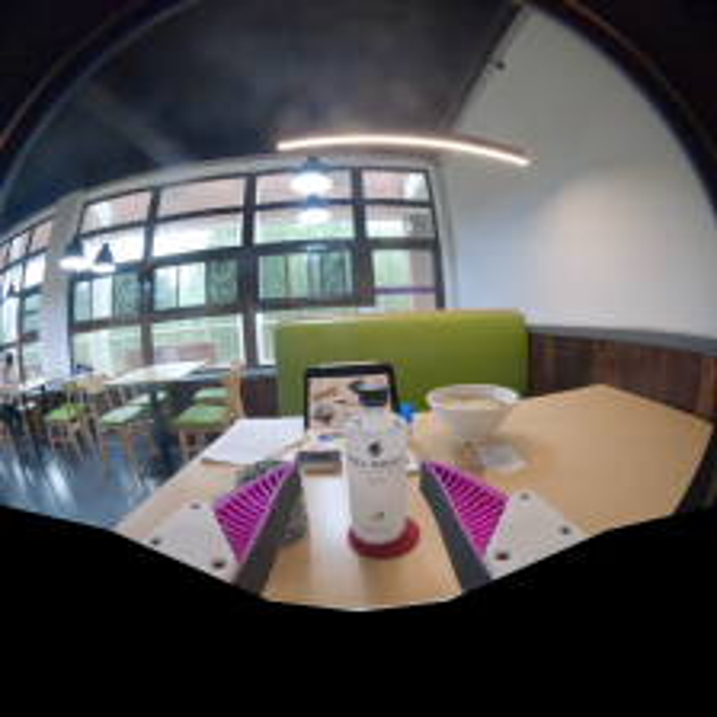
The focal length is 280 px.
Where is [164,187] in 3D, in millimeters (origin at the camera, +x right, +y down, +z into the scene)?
(-2537, -2200, 2390)

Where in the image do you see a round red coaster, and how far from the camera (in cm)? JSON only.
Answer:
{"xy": [388, 552], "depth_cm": 25.9}

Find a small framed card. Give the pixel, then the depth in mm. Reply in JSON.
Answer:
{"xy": [347, 395], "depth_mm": 734}

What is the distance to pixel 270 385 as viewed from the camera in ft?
9.653

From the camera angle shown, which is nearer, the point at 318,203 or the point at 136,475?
the point at 136,475

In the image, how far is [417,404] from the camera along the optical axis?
1320 millimetres

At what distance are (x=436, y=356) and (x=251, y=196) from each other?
2.953 meters

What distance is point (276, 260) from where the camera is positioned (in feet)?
9.831

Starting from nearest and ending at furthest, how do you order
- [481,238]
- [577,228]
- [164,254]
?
[577,228]
[481,238]
[164,254]

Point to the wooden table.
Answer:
(593, 449)

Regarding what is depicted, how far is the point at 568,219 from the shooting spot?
3.564ft

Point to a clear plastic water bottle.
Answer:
(382,481)

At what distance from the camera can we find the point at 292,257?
302.3 centimetres

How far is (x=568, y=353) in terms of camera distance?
39.68 inches

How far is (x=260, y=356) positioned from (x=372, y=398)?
10.202ft

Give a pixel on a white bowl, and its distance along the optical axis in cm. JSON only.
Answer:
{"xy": [472, 414], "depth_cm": 46.8}

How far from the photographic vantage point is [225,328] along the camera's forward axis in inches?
117.34

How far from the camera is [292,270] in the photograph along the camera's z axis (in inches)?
119.91

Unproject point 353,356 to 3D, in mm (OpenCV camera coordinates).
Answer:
(-31, 1, 1300)

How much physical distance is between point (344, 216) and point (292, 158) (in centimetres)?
101.5

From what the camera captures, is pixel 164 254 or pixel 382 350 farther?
pixel 164 254

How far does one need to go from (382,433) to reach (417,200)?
355.8 centimetres
